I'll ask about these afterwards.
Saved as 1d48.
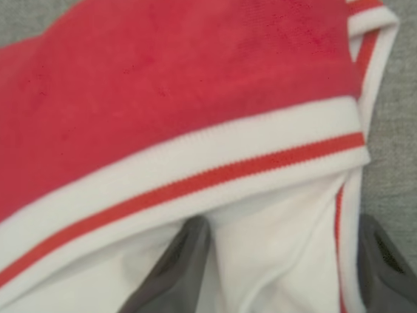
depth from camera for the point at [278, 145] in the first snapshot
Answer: Approximately 0.087 m
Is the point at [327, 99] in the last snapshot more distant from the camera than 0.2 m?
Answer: Nope
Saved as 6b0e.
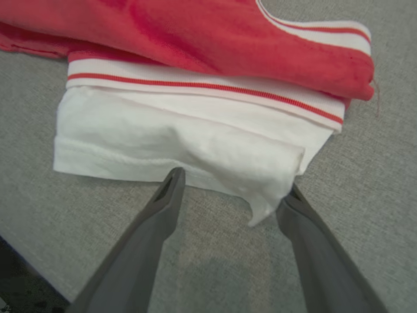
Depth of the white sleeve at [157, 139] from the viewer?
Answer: Approximately 0.104 m
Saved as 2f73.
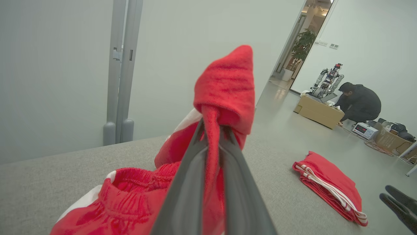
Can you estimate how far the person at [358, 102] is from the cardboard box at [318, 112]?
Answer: Approximately 0.953 m
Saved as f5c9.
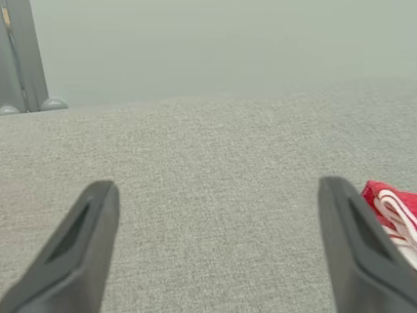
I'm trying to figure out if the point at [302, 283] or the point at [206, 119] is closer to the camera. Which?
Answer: The point at [302, 283]
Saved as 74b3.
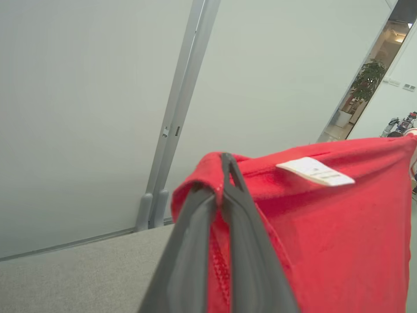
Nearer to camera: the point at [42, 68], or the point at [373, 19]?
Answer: The point at [42, 68]
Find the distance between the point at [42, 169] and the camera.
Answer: Approximately 0.516 m
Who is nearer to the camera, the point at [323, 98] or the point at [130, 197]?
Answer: The point at [130, 197]
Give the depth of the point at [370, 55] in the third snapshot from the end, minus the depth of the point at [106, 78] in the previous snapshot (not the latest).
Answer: 2.123 m
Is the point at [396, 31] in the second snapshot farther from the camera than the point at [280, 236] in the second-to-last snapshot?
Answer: Nope
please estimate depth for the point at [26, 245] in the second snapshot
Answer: Approximately 0.124 m
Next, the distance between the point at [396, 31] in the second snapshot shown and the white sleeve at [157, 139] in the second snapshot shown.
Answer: Approximately 0.186 m
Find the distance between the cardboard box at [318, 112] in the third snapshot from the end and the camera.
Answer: Approximately 2.290 m
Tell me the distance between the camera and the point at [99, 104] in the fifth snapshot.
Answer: Approximately 0.510 m
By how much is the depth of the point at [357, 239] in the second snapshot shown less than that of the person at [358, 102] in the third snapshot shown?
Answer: 2.460 m
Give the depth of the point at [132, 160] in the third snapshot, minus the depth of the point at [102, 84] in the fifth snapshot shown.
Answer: -0.198 m
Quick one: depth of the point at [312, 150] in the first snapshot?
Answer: Approximately 0.086 m
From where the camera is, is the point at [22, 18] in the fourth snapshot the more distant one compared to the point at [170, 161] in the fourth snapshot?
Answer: Yep
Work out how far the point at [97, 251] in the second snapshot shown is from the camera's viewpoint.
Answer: Approximately 0.117 m
